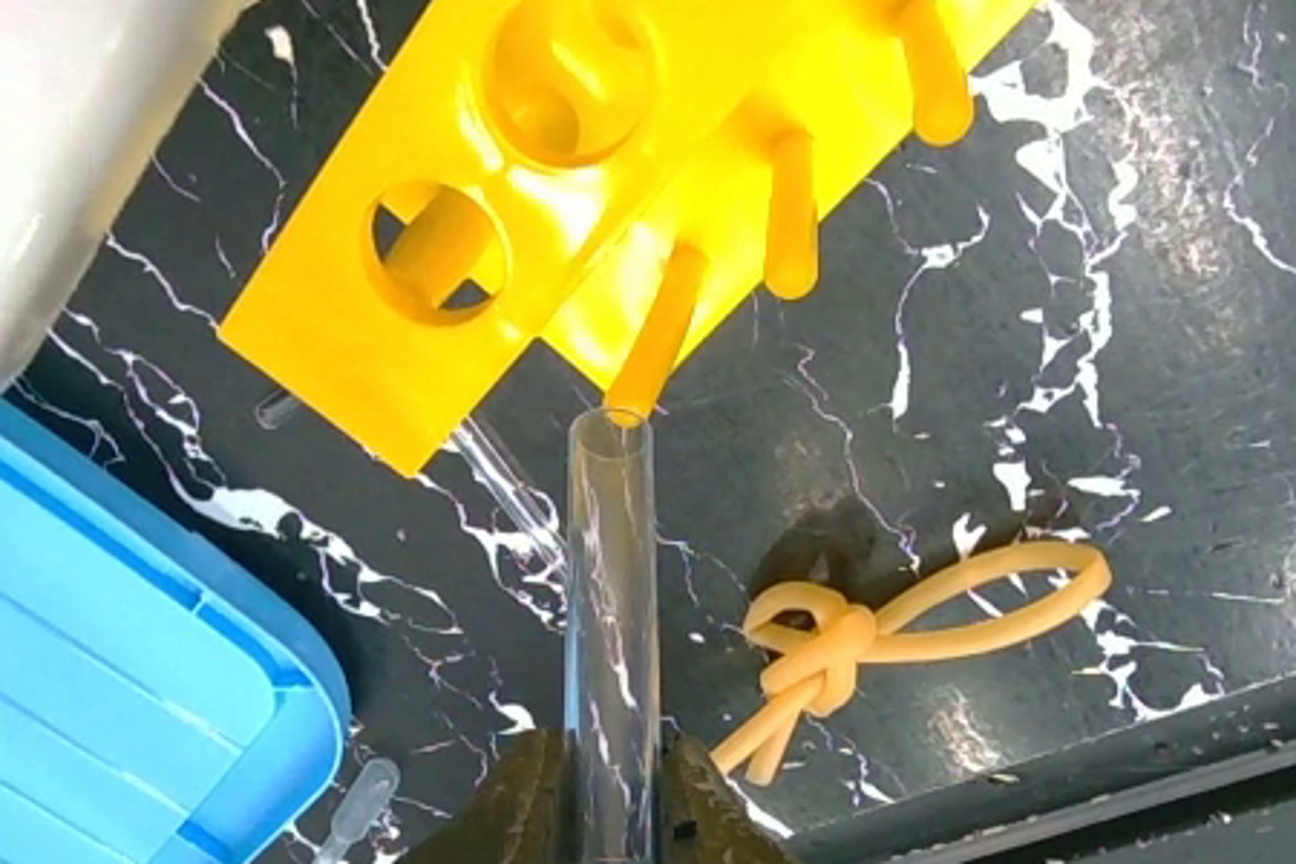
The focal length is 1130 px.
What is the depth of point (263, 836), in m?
0.37
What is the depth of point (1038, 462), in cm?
26.8
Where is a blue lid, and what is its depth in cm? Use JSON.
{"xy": [10, 712], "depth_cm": 35.7}
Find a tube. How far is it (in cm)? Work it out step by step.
Position in the image: (612, 635)
Edge pixels: (565, 671), (658, 671)
Apparent size = 658 - 565 = 93 px
Physical size ≈ 1.2 cm
Depth = focal length × physical size / apparent size = 1130 × 1.2 / 93 = 14.6 cm
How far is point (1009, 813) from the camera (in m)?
0.35
